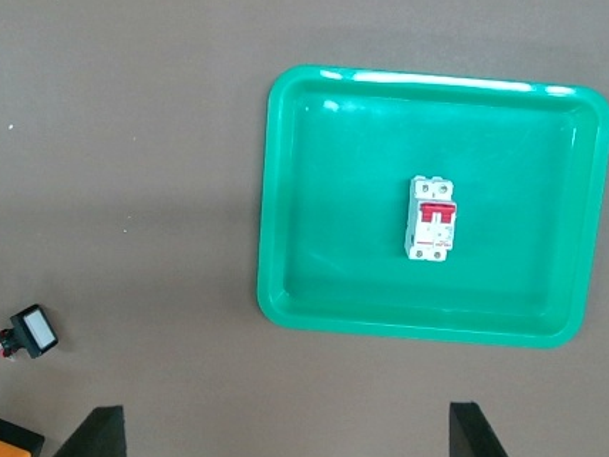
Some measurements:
Distance of the green tray at [285, 211] relative to the circuit breaker at [431, 218]?
Options: 15.1 cm | 25.8 cm
Answer: 15.1 cm
Check: the green tray at [285, 211] nearer than 30 cm to camera?
Options: No | Yes
Answer: No
In this picture, how far from the camera is the spot at [355, 111]?
Options: 33.5 cm | 55.0 cm
Answer: 55.0 cm
